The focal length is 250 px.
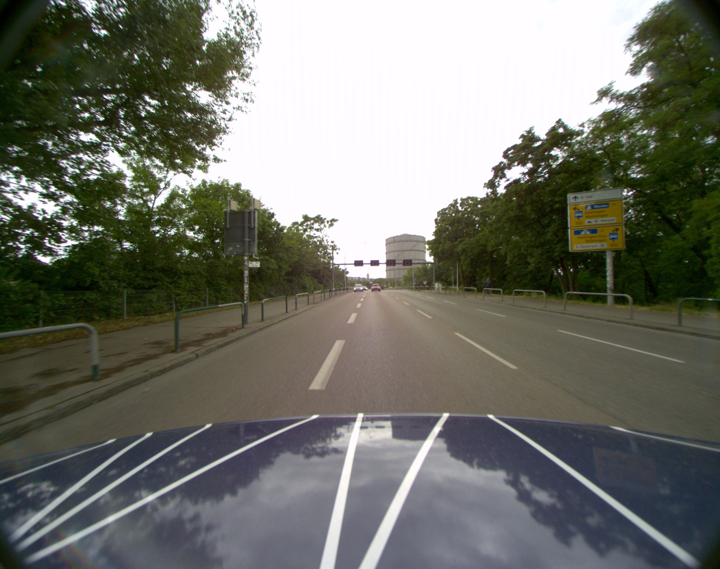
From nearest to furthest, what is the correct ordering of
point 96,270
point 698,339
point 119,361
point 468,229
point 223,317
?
point 119,361
point 698,339
point 96,270
point 223,317
point 468,229

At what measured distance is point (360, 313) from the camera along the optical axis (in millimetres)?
13325

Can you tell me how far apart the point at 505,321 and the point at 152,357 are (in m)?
11.5

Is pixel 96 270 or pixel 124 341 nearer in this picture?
pixel 124 341

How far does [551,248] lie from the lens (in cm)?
1624

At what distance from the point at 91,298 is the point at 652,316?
21.6m

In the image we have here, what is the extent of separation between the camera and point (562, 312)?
1232cm

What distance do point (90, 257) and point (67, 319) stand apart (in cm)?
226

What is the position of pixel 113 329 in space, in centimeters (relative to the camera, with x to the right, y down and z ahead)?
(-865, 146, 883)

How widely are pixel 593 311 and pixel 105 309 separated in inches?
828

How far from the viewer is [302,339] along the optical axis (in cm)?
767

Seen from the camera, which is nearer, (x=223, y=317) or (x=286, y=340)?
(x=286, y=340)

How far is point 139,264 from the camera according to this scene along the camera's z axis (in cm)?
1270

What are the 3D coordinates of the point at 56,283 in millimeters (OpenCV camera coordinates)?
(-10366, -128, 8604)

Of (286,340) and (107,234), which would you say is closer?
(286,340)

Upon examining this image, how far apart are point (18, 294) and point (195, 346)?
5.15 meters

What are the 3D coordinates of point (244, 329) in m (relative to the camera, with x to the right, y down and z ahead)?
(-4.14, 1.51, 9.00)

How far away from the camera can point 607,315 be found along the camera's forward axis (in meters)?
10.9

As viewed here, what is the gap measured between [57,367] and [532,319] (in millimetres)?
14577

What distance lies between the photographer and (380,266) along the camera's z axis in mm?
50372

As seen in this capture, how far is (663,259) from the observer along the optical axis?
22743 millimetres

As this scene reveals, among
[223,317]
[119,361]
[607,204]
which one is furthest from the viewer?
[607,204]

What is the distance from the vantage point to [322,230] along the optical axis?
40381 mm
